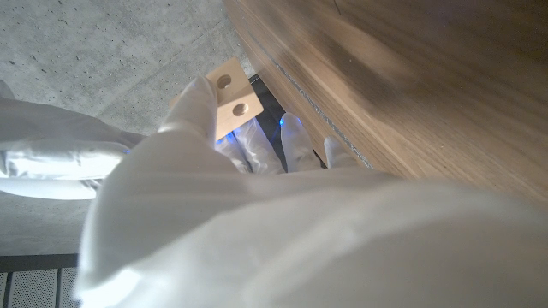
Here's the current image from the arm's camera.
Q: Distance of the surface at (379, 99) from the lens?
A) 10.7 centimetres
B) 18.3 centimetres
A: B)
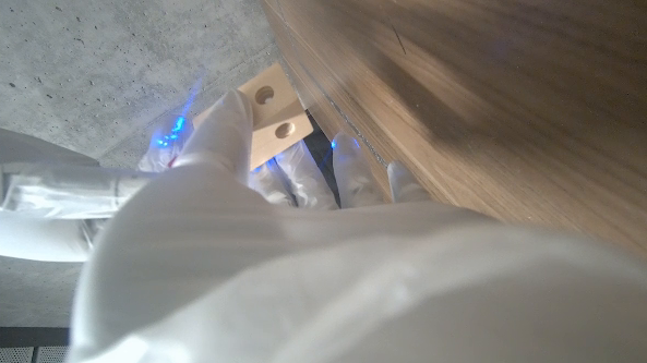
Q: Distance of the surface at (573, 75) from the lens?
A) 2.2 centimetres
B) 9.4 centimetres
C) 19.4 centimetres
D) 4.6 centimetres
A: B)
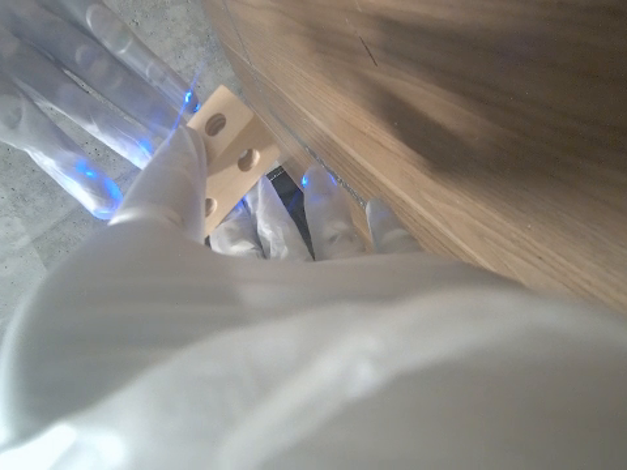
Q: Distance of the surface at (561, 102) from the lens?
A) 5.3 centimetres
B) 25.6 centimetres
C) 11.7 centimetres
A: C)
